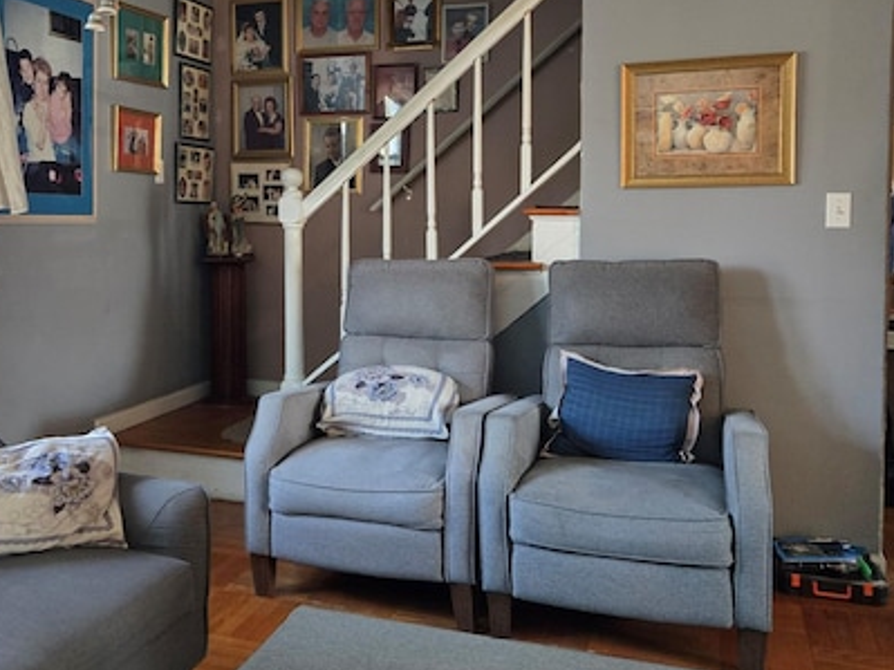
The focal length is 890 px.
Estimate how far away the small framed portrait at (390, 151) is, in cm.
447.7
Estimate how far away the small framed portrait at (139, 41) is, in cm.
414.5
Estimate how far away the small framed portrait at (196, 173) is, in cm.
461.5
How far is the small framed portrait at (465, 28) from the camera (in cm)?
439.5
